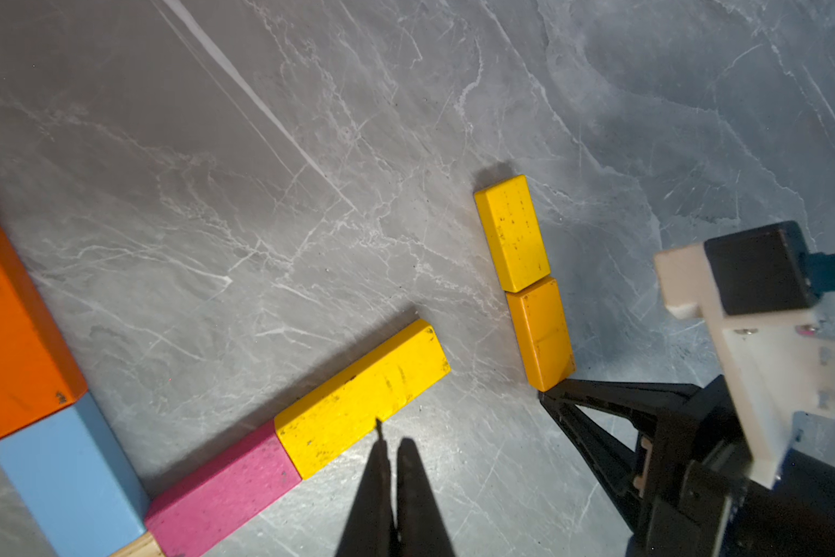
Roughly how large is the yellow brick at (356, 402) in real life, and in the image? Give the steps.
Real span: about 9.0 cm
Edge pixels: (286, 450), (440, 345)
Span in pixels = sqrt((440 - 286)^2 + (450 - 345)^2) = 186 px
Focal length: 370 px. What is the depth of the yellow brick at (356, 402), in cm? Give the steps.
Distance from the camera = focal length * real span / span in pixels = 370 * 9.0 / 186 = 17.9 cm
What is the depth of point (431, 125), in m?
0.207
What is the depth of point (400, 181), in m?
0.202
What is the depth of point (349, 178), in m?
0.192
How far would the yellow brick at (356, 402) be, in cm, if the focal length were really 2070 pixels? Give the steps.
Distance from the camera = focal length * real span / span in pixels = 2070 * 9.0 / 186 = 100.2 cm
